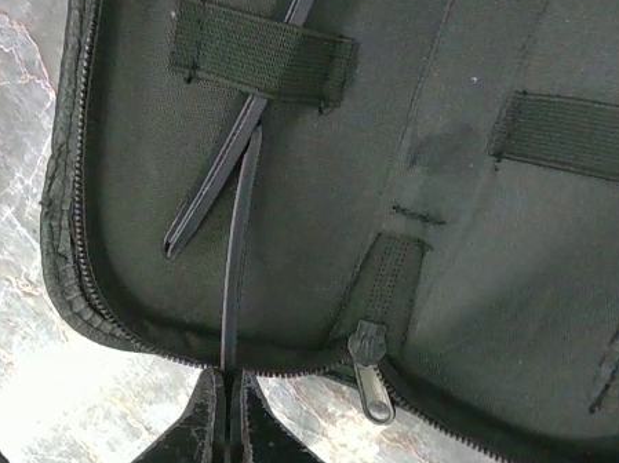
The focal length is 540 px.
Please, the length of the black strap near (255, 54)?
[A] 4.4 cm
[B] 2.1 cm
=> A
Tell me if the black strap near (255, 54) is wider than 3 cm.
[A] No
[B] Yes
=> A
